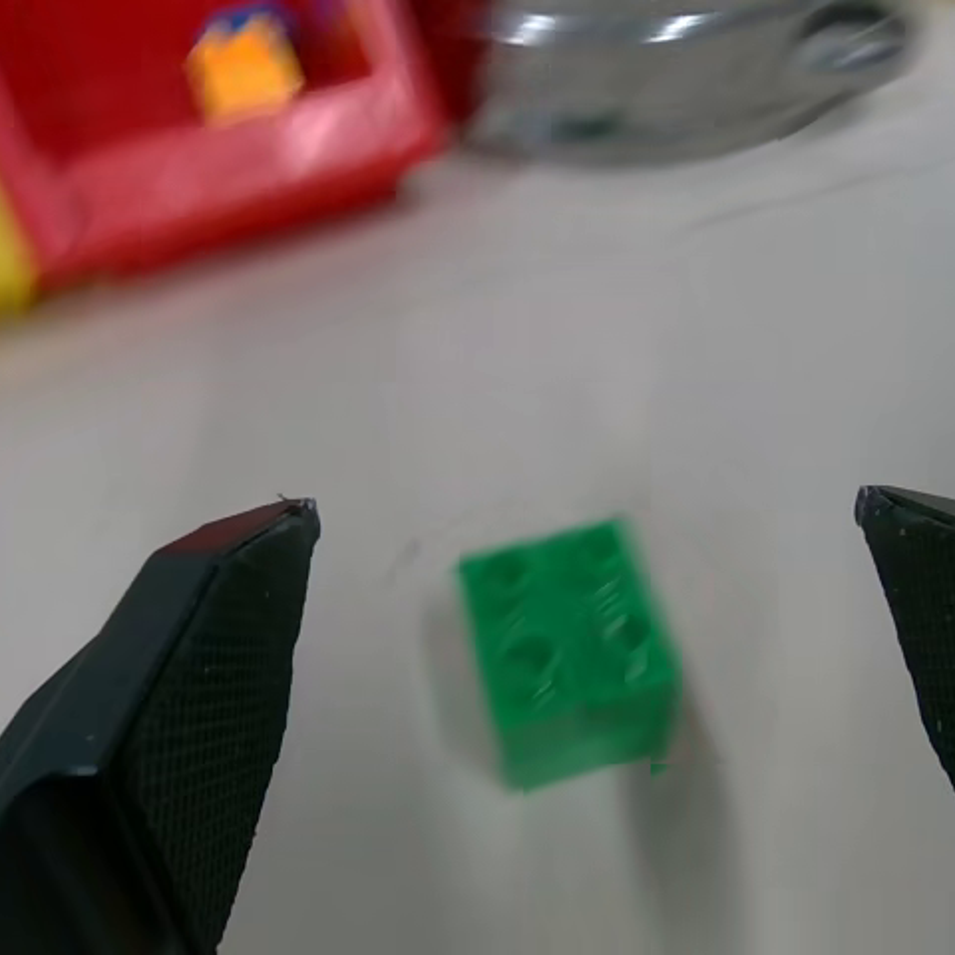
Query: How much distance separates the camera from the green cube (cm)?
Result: About 14 centimetres.
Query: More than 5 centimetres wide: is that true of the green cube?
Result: No
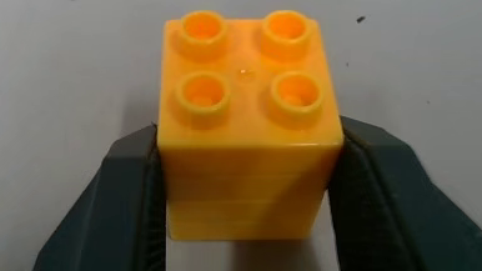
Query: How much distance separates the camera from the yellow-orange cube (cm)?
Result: About 9 centimetres.
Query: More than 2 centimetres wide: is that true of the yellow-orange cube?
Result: Yes
